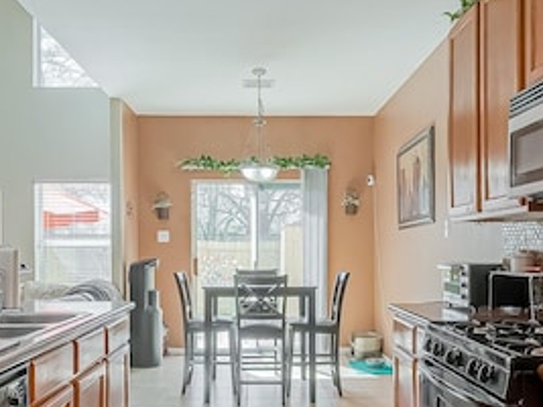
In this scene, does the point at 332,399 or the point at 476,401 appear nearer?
the point at 476,401

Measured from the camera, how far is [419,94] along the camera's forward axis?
17.1 feet

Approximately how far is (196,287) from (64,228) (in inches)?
62.1

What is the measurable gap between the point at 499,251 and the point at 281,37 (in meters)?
2.04

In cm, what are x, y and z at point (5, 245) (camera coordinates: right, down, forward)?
(-284, 44, 671)

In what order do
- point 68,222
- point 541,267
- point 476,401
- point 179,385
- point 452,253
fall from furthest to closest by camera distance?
1. point 68,222
2. point 179,385
3. point 452,253
4. point 541,267
5. point 476,401

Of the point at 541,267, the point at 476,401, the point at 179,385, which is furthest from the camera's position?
the point at 179,385

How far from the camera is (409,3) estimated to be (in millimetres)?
3722

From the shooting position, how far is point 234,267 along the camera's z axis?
7196 millimetres

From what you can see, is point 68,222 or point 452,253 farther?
point 68,222

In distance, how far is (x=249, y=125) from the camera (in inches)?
281

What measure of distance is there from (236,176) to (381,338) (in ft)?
7.77

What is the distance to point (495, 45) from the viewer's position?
2610 millimetres

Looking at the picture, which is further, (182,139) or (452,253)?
(182,139)

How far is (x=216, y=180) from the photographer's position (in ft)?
23.3

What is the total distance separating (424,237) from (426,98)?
110 centimetres

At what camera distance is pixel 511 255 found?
317 cm

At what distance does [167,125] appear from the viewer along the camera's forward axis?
7098mm

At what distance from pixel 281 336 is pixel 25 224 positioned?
11.4ft

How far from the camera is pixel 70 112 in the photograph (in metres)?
6.85

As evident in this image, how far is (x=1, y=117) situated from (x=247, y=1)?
426cm

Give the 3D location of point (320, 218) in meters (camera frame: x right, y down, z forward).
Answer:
(0.55, 0.17, 7.04)

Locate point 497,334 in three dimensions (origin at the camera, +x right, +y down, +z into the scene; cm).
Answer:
(73, 42, 204)
